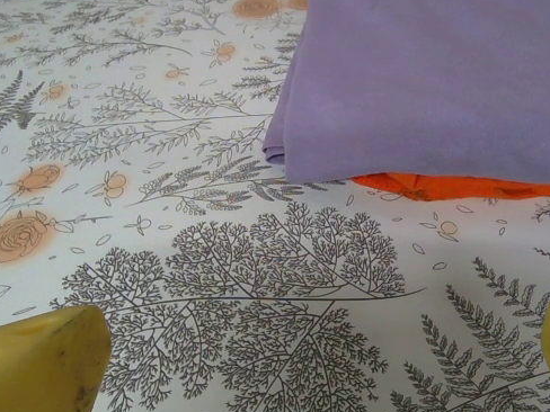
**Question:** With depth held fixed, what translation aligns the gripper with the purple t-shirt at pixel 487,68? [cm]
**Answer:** It needs 8.5 cm right and 1.8 cm up.

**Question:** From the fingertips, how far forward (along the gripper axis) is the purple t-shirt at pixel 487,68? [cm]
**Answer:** I'd say 15.2 cm.

